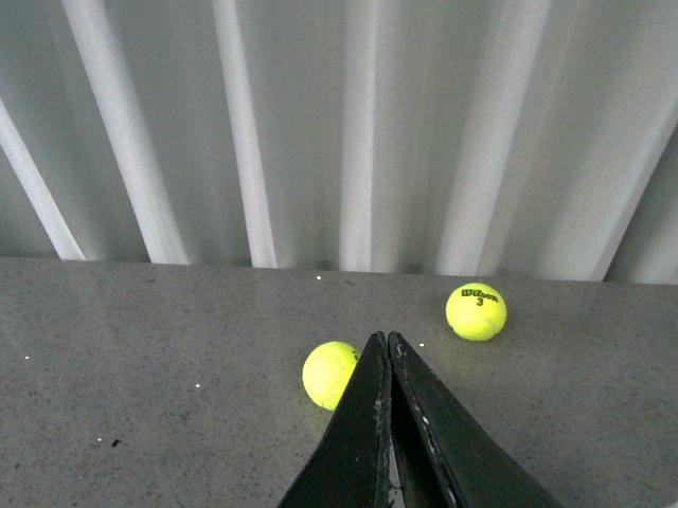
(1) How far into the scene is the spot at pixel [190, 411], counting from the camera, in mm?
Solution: 427 mm
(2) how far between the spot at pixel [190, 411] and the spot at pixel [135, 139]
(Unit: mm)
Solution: 329 mm
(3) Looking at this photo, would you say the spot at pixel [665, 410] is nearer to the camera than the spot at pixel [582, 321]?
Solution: Yep
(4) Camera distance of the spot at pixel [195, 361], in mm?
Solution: 481 mm
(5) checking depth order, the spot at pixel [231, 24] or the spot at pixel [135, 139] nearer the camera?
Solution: The spot at pixel [231, 24]
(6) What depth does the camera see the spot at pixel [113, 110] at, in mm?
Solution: 495 mm
